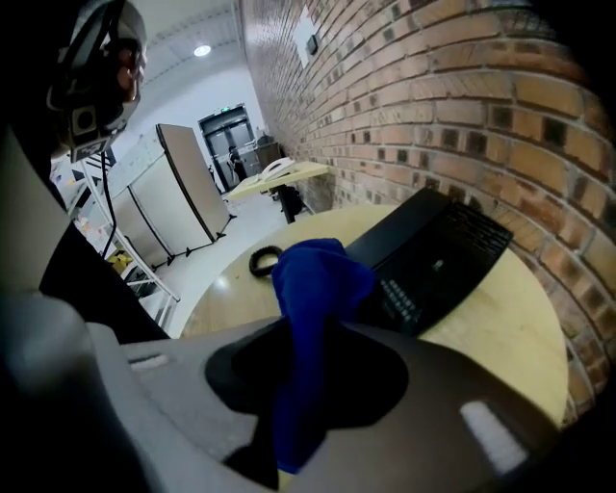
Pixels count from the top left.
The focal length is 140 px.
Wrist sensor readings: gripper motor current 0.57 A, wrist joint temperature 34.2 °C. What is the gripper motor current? The gripper motor current is 0.57 A.
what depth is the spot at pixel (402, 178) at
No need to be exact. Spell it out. Thirty-nine centimetres
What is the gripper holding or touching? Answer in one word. Cloth
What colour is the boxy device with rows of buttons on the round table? The device is black.
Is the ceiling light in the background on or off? The ceiling light is on.
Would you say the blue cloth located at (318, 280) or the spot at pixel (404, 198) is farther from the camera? The spot at pixel (404, 198)
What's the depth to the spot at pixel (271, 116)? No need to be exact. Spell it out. Two hundred twenty-four centimetres
